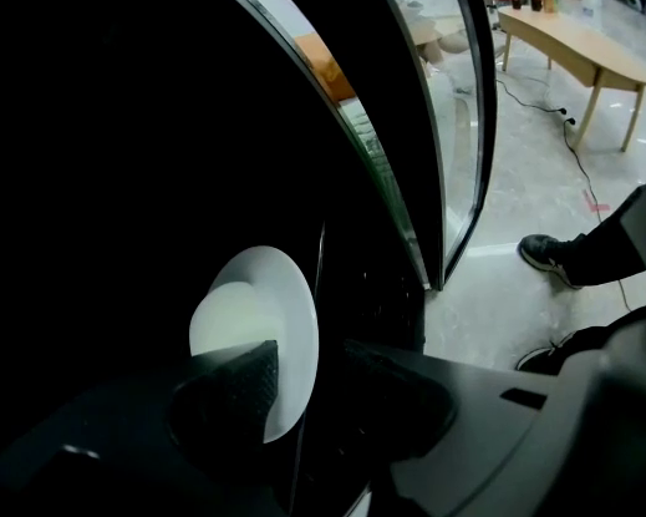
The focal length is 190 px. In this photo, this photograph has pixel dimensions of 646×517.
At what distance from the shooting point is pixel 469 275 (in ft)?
1.984

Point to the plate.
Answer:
[245, 313]

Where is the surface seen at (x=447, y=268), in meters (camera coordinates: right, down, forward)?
(0.458, 0.041, 0.632)

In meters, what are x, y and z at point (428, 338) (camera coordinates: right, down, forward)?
(0.382, 0.289, 0.614)

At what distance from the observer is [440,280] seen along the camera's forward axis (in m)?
0.508

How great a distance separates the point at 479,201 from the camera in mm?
576

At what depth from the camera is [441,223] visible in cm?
22.6

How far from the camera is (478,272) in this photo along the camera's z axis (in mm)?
593

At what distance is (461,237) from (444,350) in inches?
16.39

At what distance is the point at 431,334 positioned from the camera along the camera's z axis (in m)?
0.613

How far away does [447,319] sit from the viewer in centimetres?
60.3

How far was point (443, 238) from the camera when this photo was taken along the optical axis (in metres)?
0.267
